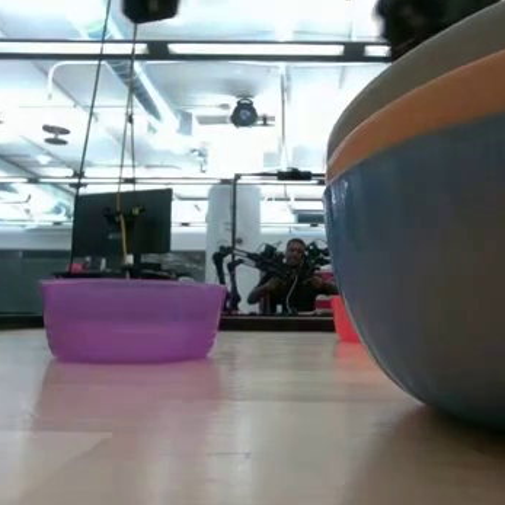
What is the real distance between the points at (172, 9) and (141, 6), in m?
0.033
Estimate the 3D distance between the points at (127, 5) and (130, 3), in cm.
0.6
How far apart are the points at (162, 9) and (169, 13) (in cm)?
1.0
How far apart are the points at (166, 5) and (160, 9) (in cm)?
1.2
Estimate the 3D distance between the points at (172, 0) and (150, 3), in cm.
2.9
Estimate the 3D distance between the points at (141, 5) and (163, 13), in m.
0.023
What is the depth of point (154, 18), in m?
0.513
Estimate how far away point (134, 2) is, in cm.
48.0
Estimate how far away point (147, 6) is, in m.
0.507
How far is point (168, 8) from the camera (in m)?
0.528
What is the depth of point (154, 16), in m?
0.511
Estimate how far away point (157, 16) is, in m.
0.514
